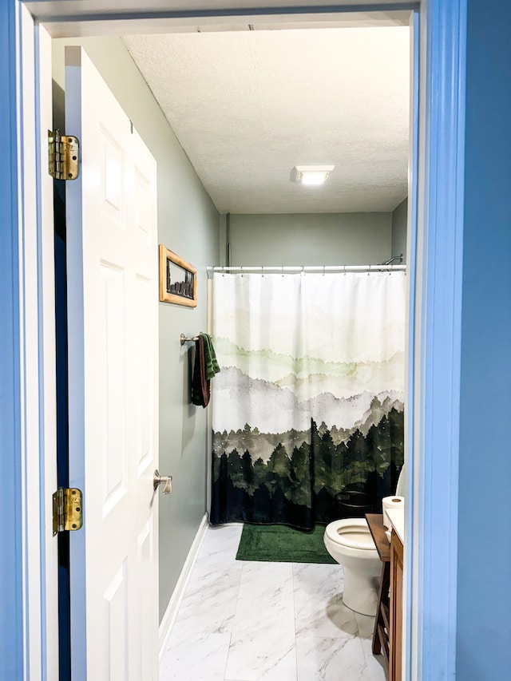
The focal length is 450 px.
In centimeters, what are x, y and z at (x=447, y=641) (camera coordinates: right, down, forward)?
(31, 49, 73)

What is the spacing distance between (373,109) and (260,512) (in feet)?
9.02

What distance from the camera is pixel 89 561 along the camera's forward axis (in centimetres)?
97

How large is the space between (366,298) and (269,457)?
138cm

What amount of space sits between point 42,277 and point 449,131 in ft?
2.42

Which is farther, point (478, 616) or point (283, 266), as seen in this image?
point (283, 266)

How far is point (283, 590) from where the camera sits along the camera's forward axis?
2.54m

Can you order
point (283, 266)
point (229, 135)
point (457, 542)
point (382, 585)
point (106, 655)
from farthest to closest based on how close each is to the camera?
point (283, 266)
point (229, 135)
point (382, 585)
point (106, 655)
point (457, 542)

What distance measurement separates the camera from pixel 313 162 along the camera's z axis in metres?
2.74

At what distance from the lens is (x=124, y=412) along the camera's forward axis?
121 cm

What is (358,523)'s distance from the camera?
260cm

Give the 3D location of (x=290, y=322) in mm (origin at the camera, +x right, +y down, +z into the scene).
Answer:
(256, -129, 3328)

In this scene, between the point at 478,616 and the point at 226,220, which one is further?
the point at 226,220

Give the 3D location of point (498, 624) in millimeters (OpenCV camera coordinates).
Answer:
(392, 459, 730)

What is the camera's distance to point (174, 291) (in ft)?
7.48

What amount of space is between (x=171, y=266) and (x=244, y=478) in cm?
187

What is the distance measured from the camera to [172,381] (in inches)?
90.5

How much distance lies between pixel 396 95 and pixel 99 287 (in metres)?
1.64

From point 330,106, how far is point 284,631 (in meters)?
2.48

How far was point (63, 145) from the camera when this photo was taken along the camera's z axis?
909 millimetres

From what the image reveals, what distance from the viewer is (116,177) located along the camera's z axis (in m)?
1.15

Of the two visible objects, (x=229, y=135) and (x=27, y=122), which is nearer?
(x=27, y=122)

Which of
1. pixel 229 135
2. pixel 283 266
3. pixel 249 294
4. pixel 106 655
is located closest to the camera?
pixel 106 655
